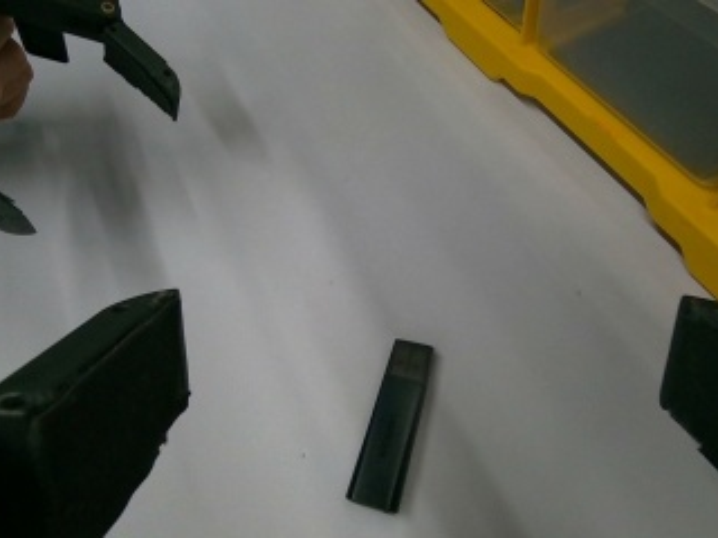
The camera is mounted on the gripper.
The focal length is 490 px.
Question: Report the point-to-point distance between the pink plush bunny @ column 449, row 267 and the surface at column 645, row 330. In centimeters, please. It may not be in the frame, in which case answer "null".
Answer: null

Question: Point to the small black USB stick. It may not be in the frame, in which case answer "null".
Answer: column 393, row 427

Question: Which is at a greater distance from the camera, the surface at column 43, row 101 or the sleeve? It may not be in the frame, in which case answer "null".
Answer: null

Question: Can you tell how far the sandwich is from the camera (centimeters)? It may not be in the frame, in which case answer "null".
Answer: null

Question: So how much further back is the surface at column 104, row 68 than the surface at column 301, row 516, then (centimeters)?
Answer: Depth difference is 16.5 cm.

Question: Depth to the surface at column 535, row 332, please. In centimeters, please.
Answer: 19.4 cm or so.

